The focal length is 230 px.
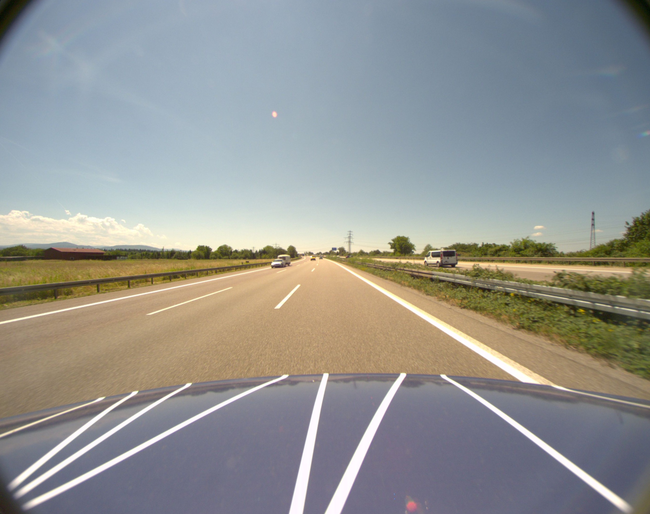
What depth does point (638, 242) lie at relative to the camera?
19031mm

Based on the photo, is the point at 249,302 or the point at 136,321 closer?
the point at 136,321

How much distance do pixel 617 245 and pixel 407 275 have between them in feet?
74.5

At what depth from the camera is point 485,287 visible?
6.96 m

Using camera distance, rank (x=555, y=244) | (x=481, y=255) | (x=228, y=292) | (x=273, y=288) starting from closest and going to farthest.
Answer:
(x=228, y=292) < (x=273, y=288) < (x=555, y=244) < (x=481, y=255)

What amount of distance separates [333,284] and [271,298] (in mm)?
4629

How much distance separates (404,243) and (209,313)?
242 ft

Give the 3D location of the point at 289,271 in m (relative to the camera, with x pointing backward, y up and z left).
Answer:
(-26.12, -1.40, 4.28)

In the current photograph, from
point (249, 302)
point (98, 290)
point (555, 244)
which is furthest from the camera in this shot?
point (555, 244)

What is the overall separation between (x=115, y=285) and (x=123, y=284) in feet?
1.87

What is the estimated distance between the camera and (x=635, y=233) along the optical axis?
19.3 metres

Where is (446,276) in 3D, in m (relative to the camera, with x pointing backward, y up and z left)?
(-9.22, -0.69, -4.86)

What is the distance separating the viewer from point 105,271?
58.9ft

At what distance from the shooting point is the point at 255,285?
14.1 meters

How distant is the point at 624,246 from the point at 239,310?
1271 inches

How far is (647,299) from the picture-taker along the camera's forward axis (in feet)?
11.7

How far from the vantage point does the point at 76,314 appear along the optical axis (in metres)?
7.85

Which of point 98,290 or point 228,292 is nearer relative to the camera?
point 228,292

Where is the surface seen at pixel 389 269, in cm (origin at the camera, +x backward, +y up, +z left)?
(-1559, -66, -433)

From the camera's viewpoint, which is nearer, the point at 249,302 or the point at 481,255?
the point at 249,302

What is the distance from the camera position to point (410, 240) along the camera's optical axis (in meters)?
75.5

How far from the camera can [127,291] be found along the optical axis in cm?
1355

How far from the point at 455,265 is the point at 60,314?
85.4 feet
